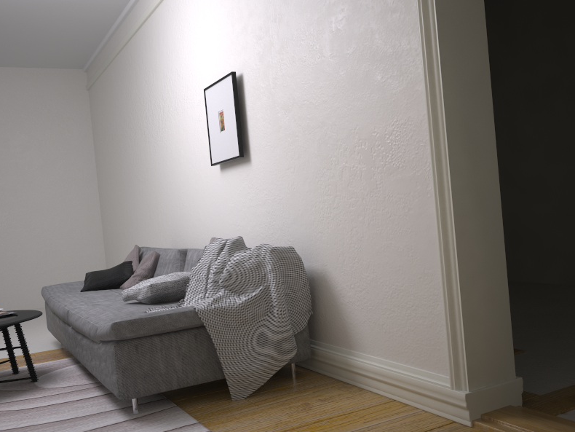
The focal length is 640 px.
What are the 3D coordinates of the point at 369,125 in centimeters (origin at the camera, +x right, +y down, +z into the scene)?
(39, -43, 308)

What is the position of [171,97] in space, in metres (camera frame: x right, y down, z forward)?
(-1.03, -1.05, 5.85)

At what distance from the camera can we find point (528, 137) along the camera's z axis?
21.2 ft

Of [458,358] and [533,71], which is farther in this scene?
[533,71]

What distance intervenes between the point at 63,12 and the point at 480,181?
219 inches

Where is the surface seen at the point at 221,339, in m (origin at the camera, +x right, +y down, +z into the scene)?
(-0.34, 0.63, 3.34)

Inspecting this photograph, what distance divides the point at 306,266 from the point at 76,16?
461cm

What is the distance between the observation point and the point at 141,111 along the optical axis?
680 centimetres

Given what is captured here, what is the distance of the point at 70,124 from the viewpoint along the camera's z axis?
9131 mm

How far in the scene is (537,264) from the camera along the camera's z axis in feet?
21.3

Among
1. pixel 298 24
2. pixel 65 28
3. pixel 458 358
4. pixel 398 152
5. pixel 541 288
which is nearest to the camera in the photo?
pixel 458 358

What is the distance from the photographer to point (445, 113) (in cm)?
258

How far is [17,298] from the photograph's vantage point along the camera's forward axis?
875 centimetres

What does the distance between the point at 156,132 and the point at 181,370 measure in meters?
3.51

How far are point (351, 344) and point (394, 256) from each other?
668mm

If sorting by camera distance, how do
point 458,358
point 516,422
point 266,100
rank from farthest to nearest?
point 266,100 → point 458,358 → point 516,422

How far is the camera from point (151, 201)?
676 centimetres

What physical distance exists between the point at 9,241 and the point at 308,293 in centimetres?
634

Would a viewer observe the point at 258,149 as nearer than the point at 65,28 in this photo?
Yes

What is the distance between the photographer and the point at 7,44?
778 cm

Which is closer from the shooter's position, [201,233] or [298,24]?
[298,24]

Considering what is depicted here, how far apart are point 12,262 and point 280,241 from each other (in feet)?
19.3

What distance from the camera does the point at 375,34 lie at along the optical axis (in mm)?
2971
